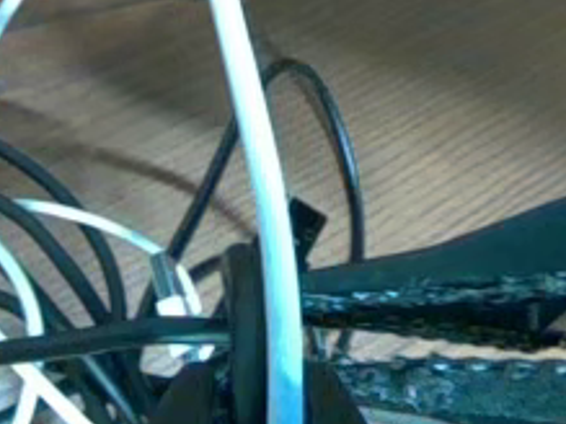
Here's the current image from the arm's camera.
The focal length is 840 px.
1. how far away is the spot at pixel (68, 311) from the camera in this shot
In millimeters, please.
283 millimeters
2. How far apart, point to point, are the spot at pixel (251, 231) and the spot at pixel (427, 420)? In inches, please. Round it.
7 inches
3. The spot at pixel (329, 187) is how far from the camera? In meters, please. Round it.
0.33 meters
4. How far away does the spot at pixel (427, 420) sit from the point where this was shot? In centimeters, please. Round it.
15 centimeters
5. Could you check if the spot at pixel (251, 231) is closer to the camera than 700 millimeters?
yes
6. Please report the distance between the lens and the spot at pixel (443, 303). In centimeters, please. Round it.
15 centimeters
